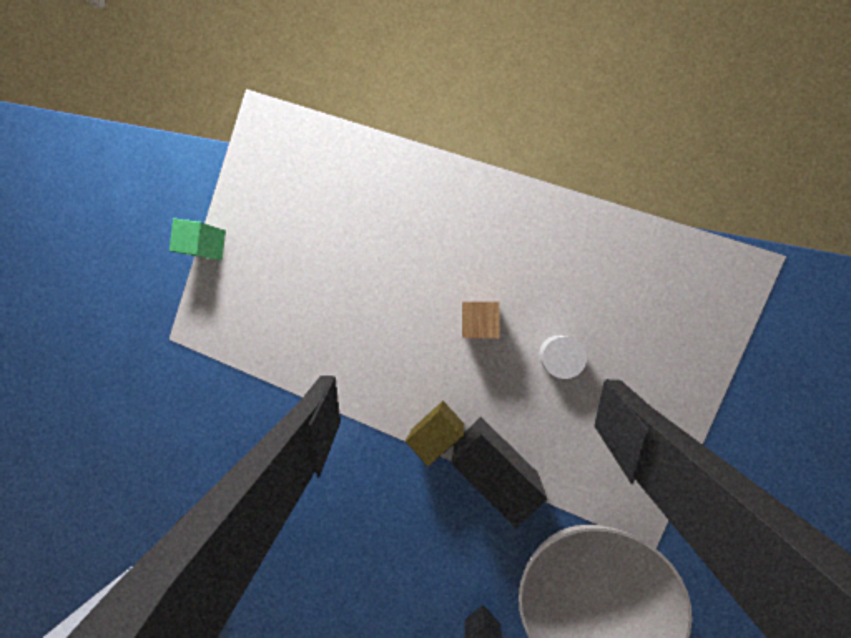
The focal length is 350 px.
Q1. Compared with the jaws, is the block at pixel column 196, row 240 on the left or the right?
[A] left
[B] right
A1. A

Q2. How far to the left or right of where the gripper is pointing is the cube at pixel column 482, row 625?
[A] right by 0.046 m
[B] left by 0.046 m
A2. A

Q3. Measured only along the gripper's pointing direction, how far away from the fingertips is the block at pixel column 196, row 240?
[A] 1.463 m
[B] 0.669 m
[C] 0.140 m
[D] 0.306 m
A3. D

